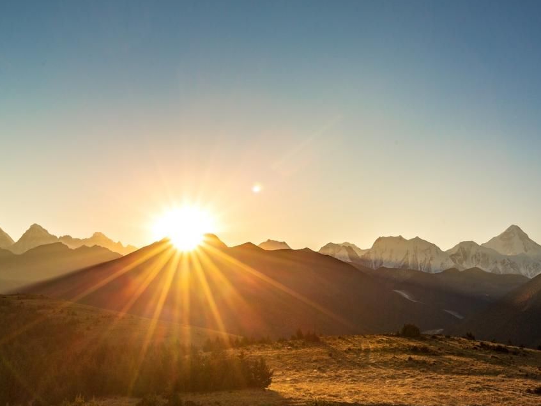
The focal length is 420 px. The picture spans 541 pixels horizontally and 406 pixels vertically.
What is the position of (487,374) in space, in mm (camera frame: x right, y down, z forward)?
(17765, 14415, 37751)

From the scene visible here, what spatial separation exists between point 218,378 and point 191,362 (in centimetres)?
288

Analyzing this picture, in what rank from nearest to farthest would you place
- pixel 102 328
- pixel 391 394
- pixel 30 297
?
pixel 391 394 < pixel 102 328 < pixel 30 297

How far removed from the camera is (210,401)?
84.1ft

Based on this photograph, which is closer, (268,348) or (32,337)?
(32,337)

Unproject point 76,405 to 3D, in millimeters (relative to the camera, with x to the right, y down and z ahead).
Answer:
(-6752, 7064, 13816)

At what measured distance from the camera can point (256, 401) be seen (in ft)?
83.3

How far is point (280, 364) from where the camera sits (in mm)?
39639

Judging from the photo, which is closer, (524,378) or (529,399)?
(529,399)

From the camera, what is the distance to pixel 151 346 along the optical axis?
1528 inches

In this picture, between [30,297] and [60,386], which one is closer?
[60,386]

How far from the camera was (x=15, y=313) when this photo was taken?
44218 millimetres

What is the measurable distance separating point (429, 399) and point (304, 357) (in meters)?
16.7

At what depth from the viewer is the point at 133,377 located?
99.1 ft

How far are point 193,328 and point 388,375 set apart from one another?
1196 inches

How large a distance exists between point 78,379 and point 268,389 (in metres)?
14.3

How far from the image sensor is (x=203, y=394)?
92.0ft

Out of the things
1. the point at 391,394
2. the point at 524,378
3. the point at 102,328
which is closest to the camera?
the point at 391,394

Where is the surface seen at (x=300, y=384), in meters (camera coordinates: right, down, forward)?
(2.05, 13.43, 31.44)

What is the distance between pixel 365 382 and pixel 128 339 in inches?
916

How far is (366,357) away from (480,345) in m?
21.6

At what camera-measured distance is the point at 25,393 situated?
2911 centimetres

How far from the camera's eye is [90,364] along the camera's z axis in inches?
1265
